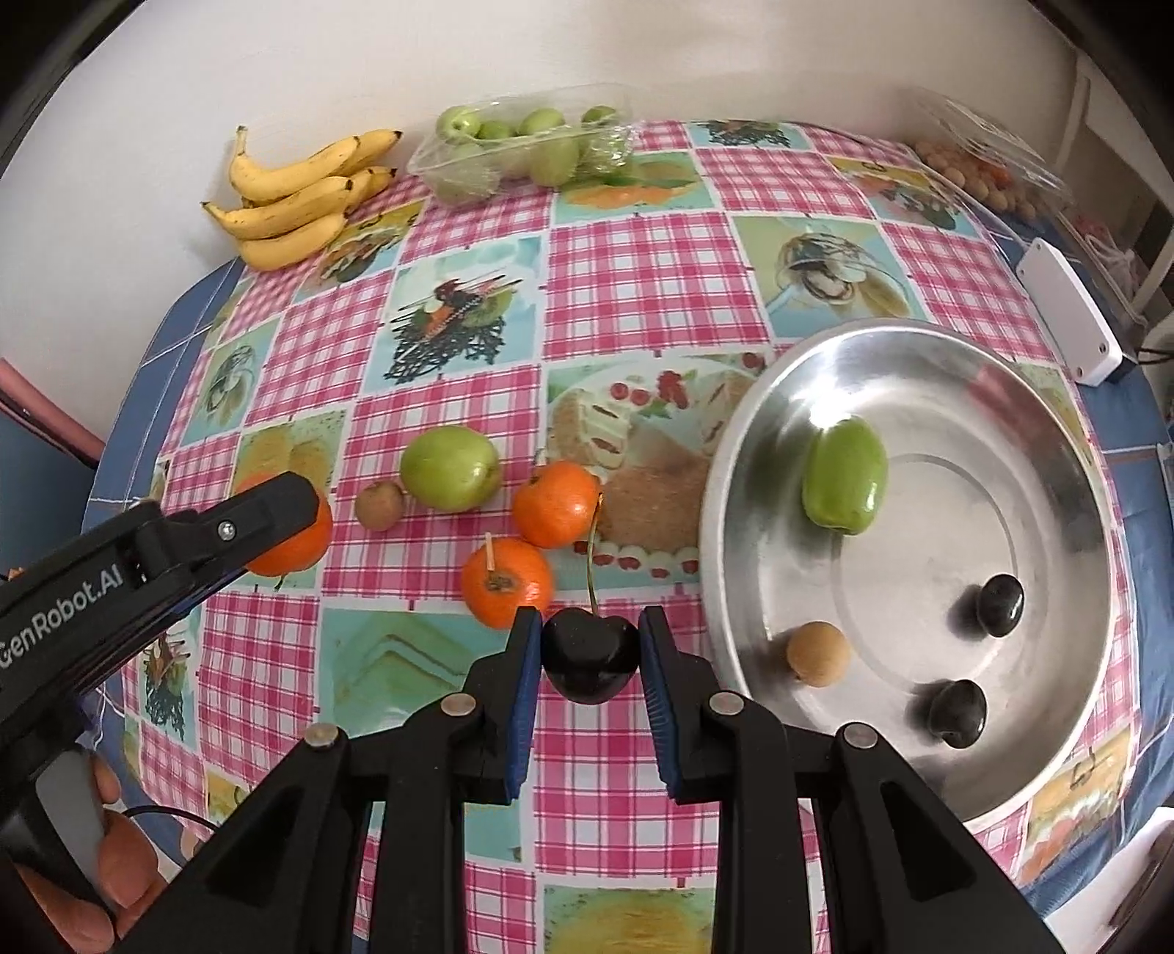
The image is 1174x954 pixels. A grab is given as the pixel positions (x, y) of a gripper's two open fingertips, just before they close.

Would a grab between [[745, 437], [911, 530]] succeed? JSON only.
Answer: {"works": false, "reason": "blocked"}

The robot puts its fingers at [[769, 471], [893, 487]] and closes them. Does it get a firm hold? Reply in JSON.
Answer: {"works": true}

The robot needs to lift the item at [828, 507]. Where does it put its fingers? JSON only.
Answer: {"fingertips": [[771, 480], [891, 490]]}

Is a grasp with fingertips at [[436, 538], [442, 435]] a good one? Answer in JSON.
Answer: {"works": true}

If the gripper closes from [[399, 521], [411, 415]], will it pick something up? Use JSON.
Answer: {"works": false, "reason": "slips"}

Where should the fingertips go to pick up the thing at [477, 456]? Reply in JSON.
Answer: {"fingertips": [[393, 506], [531, 444]]}

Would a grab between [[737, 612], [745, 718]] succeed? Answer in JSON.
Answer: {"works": false, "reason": "misses"}

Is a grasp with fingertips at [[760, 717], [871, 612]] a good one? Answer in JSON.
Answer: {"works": false, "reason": "blocked"}

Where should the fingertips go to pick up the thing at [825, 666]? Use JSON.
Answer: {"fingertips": [[809, 596], [811, 714]]}

